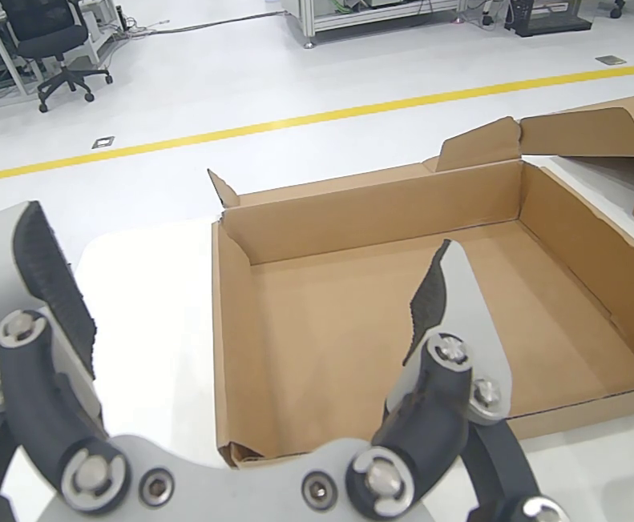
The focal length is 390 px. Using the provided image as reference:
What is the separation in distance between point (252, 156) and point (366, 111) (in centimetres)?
68.2

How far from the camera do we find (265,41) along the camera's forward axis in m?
2.948

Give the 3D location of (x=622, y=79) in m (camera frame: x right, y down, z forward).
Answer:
(1.619, -0.958, 2.170)

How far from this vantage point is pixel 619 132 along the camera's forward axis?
434 mm

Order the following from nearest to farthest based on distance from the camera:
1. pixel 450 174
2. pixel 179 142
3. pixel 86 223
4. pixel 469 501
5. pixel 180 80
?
pixel 469 501, pixel 450 174, pixel 86 223, pixel 179 142, pixel 180 80

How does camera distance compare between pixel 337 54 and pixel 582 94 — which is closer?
pixel 582 94

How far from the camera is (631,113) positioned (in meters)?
0.419

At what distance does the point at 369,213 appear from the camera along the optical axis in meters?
0.412

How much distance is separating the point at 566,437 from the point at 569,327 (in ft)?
0.311

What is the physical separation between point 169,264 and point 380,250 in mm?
236

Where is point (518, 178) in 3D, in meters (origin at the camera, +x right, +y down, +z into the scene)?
(0.202, -0.084, 0.420)

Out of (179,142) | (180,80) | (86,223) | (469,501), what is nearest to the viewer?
(469,501)

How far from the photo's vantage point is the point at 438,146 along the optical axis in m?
1.826

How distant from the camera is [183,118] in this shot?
7.105ft

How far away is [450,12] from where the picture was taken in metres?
3.091

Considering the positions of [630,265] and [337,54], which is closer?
[630,265]

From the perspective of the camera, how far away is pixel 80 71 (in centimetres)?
254.9

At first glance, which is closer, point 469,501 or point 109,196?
point 469,501

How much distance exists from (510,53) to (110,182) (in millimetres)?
2504

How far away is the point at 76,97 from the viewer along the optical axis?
2.546m

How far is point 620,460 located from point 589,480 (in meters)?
0.027

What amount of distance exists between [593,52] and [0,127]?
12.889 ft

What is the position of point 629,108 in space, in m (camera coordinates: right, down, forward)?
(0.319, -0.155, 0.423)
